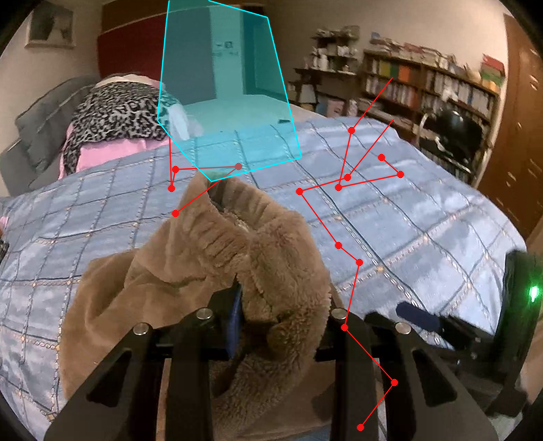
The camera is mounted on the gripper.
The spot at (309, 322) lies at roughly 0.07 meters from the camera.
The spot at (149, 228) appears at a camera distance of 0.36 meters.
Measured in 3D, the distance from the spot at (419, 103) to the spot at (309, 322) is 2.42 meters.
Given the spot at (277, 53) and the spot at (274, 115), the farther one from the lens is the spot at (277, 53).
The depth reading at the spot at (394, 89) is 1.73 meters.
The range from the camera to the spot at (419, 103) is 1.52 meters.
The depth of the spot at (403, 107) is 1.76 meters.
